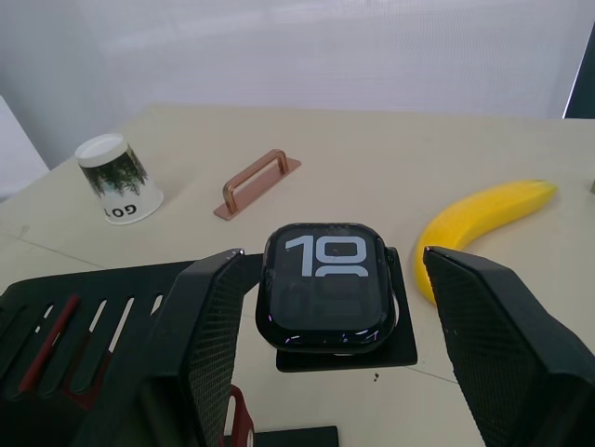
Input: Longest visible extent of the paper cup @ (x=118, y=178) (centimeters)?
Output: 11.3 centimeters
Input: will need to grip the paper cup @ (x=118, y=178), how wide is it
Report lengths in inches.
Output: 2.5 inches
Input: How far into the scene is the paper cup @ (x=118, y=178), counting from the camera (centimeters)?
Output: 43.5 centimeters
